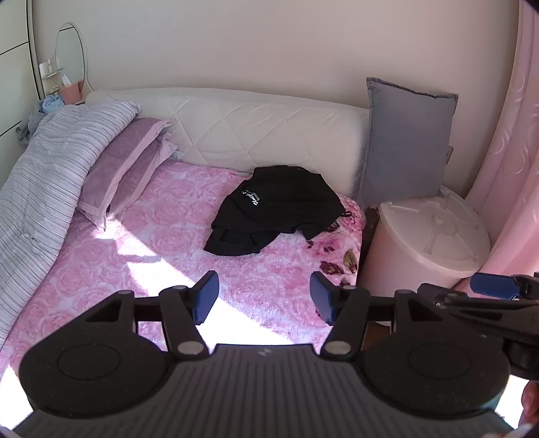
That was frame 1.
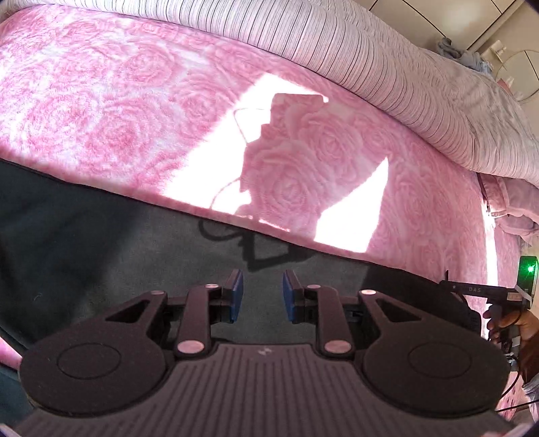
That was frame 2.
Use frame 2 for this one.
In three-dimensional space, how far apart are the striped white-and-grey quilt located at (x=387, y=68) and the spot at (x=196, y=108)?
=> Roughly 0.368 m in a straight line.
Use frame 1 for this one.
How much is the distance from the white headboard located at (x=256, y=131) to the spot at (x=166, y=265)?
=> Just about 0.517 m.
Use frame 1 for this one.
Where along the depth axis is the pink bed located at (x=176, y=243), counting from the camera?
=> I'd estimate 0.689 m.
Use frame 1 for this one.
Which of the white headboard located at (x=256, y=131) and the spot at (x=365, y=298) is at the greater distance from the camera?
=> The farther one is the white headboard located at (x=256, y=131).
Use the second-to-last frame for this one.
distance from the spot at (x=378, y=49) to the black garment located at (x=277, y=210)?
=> Around 0.675 m.
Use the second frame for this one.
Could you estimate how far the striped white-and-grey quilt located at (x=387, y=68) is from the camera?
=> It's about 0.383 m away.
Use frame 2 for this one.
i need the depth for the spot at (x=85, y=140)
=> 0.213 m or so.
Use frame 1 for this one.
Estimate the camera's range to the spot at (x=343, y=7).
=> Somewhere near 0.617 m.
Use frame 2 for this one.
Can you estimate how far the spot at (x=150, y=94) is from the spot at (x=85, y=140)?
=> roughly 0.101 m
